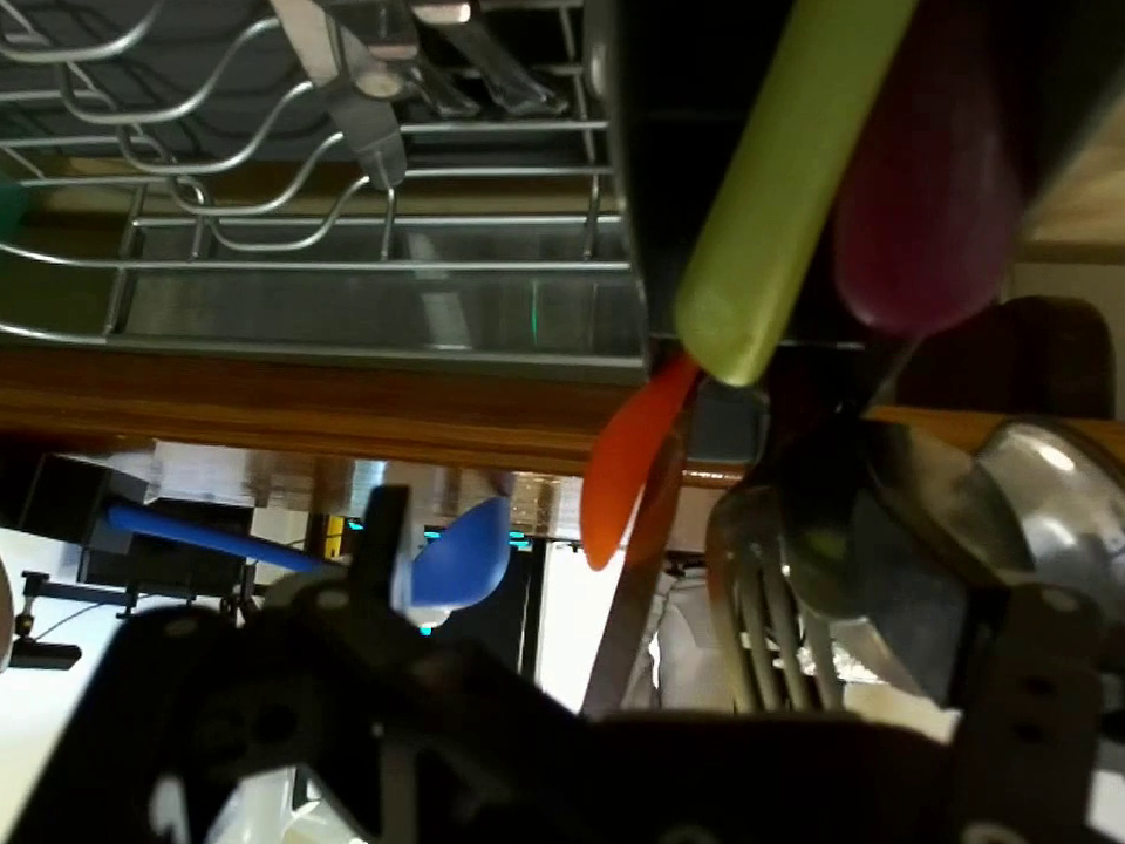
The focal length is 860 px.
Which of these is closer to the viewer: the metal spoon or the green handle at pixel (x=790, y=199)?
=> green handle
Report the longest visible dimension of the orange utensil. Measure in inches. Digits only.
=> 2.1
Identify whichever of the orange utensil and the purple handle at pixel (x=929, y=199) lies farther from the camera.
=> orange utensil
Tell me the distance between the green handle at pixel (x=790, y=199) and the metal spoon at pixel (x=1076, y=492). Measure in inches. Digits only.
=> 3.0
